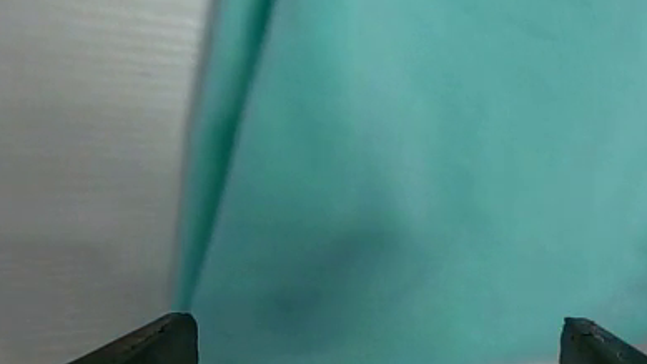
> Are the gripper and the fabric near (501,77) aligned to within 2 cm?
nope
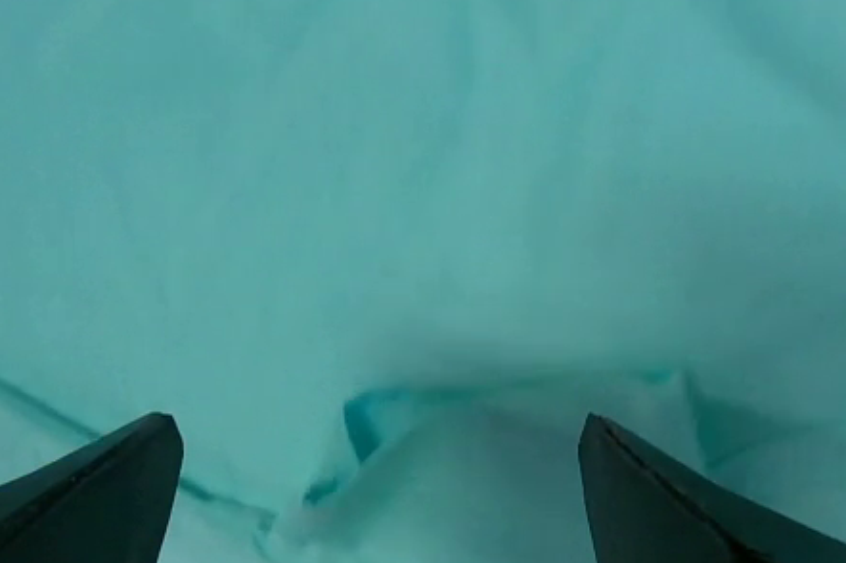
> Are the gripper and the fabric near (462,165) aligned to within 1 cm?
nope
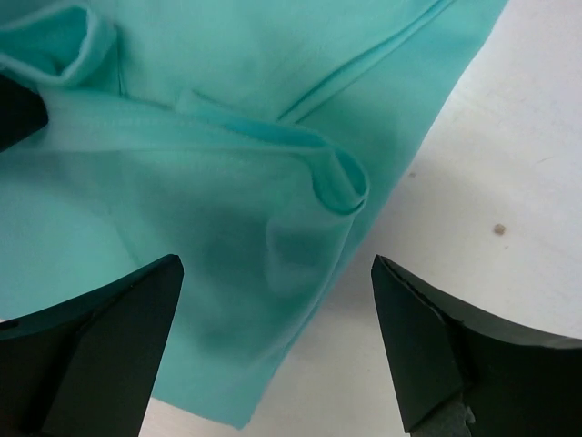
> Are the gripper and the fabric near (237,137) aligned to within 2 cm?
nope
